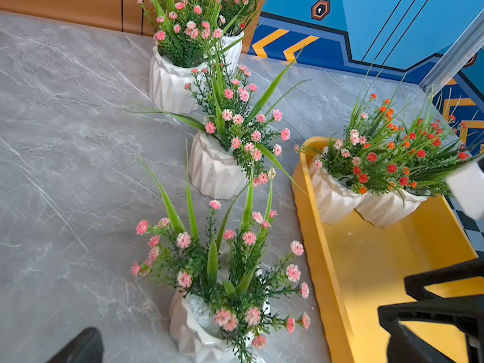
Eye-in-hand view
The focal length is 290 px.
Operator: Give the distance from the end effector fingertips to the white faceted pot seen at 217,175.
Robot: 0.292 m
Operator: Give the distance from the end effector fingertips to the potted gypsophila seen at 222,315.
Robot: 0.128 m
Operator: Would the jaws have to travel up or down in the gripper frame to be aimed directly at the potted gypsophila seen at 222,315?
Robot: down
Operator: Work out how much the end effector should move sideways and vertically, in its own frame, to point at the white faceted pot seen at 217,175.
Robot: left: 0.039 m, down: 0.084 m
